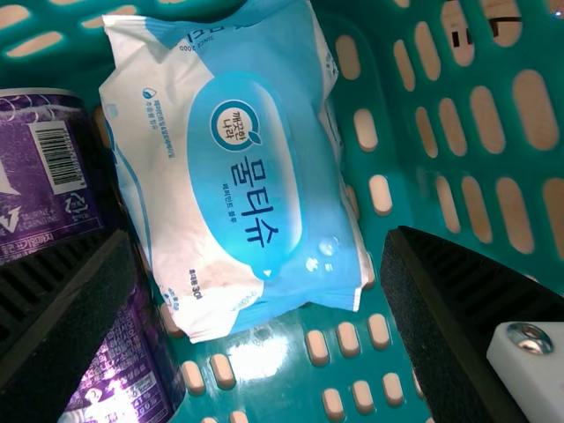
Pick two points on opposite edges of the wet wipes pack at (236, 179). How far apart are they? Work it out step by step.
Actual size ≈ 13.4 cm
Opposite edges: (209, 24), (261, 322)
Size in the image = √((261 - 209)² + (322 - 24)²) = 303 px
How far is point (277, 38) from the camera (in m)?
0.13
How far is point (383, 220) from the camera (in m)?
0.18
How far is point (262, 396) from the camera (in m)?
0.20
